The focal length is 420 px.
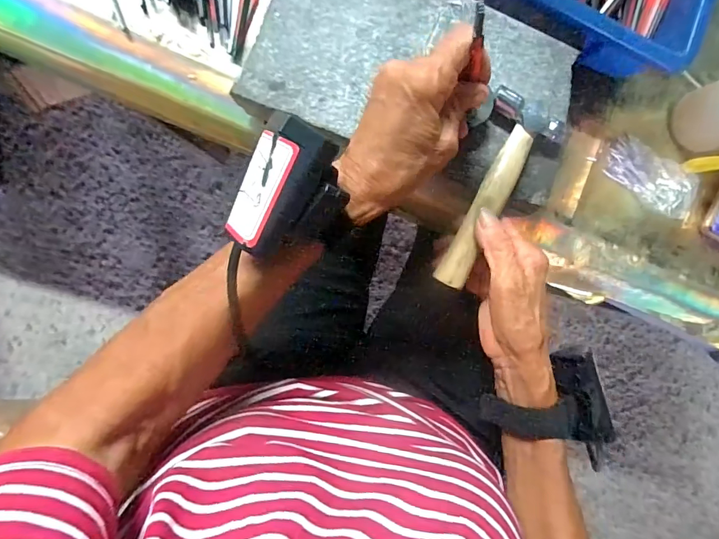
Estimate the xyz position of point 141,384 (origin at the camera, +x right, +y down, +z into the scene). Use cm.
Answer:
(-11.1, 5.9, 23.7)

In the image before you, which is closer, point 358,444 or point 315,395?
point 358,444

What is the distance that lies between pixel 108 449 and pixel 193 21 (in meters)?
0.31

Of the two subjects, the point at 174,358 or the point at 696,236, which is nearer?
the point at 174,358

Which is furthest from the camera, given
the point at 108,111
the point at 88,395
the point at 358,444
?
the point at 108,111

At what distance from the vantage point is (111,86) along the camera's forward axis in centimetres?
36.4

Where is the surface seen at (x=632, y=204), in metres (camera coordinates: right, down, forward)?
(0.266, -0.063, 0.381)

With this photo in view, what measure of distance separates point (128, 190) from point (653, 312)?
89.1 centimetres

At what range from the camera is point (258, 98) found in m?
0.30

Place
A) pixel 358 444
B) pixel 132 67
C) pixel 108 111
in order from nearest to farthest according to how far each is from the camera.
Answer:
pixel 358 444, pixel 132 67, pixel 108 111

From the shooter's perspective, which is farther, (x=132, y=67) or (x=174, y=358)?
(x=132, y=67)

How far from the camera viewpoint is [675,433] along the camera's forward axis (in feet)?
3.31

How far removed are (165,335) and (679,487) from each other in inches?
52.15

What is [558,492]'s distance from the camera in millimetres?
290

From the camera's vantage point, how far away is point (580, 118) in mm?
370

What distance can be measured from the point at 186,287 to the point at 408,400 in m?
0.20

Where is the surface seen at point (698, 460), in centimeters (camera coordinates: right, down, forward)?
(88.2, 49.6, 102.8)

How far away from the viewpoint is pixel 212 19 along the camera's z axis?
1.108 ft

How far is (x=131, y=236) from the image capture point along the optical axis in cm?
87.6

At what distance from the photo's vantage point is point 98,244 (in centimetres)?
86.4

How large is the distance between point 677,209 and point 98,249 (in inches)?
36.76

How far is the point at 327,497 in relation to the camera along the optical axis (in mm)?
232

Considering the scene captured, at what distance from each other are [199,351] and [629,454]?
3.805 ft
